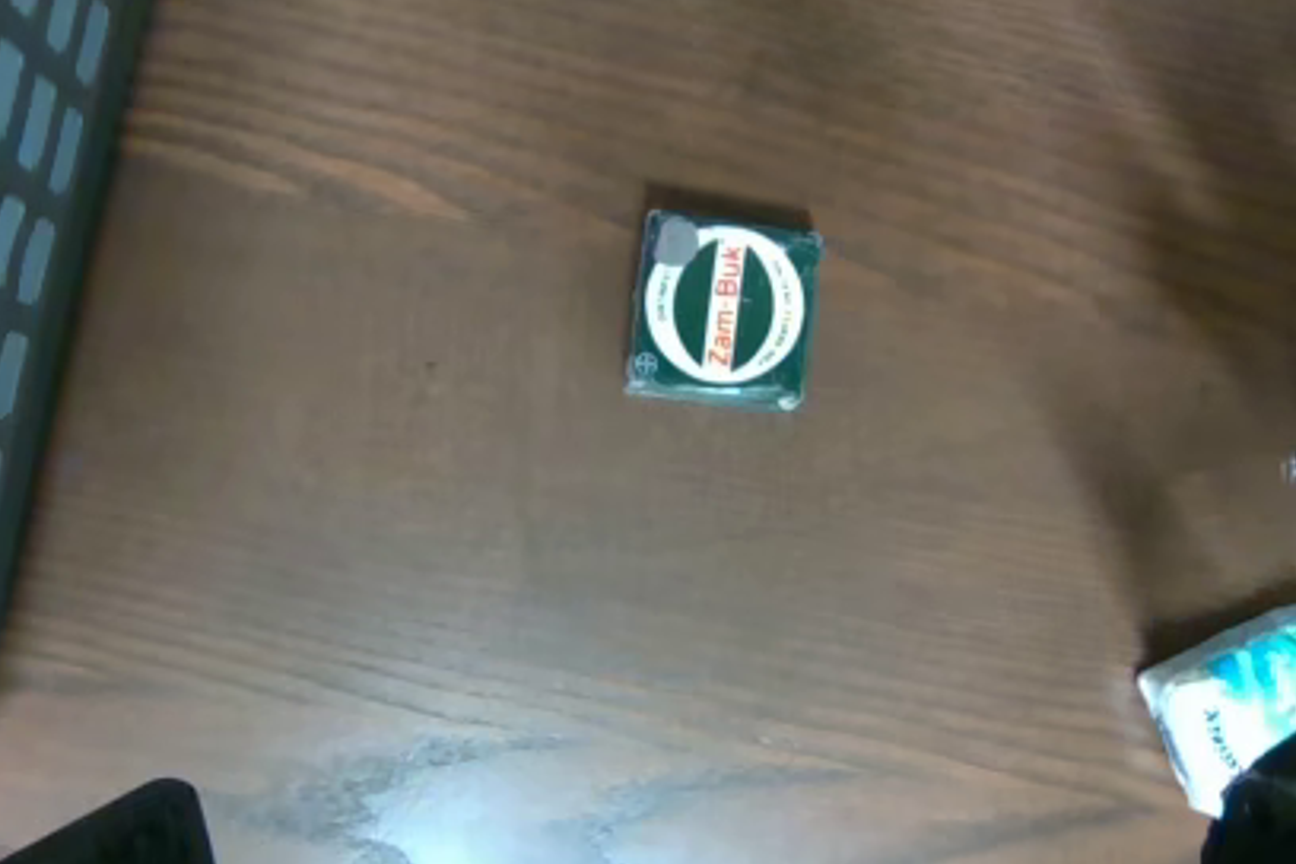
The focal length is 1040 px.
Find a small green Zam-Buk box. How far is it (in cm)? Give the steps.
Position in the image: (732, 271)
Opposite edges: (635, 300), (811, 324)
Size in the image = √((811 − 635)² + (324 − 300)²) = 178 px
Physical size ≈ 6.2 cm
Distance from the camera = focal length × physical size / size in the image = 1040 × 6.2 / 178 = 36.2 cm
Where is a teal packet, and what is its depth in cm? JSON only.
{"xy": [1269, 681], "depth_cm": 36.3}
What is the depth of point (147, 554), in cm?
36.1
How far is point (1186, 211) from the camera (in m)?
0.407
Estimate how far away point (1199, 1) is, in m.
0.414
